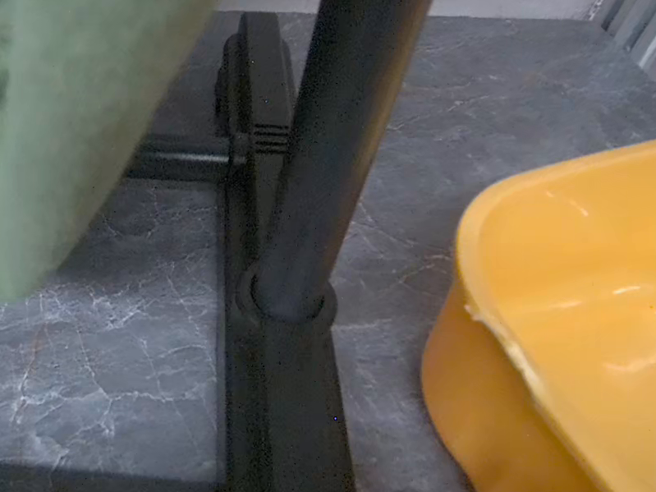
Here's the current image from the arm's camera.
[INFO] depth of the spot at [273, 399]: 6.4 in
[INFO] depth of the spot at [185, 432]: 7.3 in
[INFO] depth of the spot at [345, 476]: 6.2 in
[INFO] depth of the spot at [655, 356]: 10.1 in
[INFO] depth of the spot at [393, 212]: 11.4 in
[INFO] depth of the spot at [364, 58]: 4.8 in
